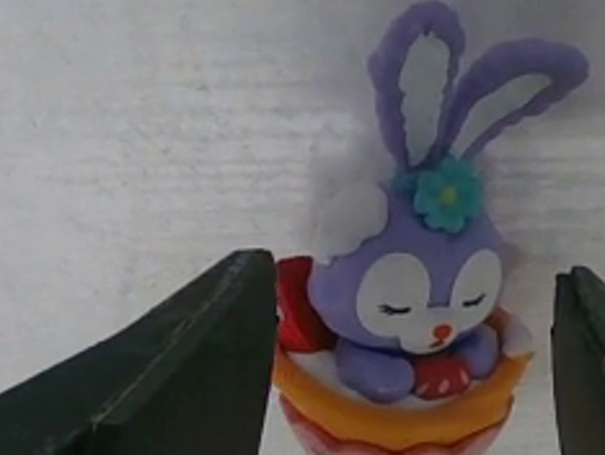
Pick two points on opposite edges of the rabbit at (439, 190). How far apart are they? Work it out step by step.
True size: about 6.3 cm
Opposite edges: (374, 398), (482, 55)
Size in pixels = sqrt((482 - 374)^2 + (398 - 55)^2) = 360 px
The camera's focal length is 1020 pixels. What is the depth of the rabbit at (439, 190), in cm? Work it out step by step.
Distance = focal length * true size / size in pixels = 1020 * 6.3 / 360 = 17.9 cm
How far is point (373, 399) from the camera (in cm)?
17.9
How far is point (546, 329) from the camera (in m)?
0.22
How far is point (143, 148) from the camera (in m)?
0.21
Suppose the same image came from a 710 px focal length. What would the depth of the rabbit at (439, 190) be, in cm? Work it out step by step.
Distance = focal length * true size / size in pixels = 710 * 6.3 / 360 = 12.4 cm
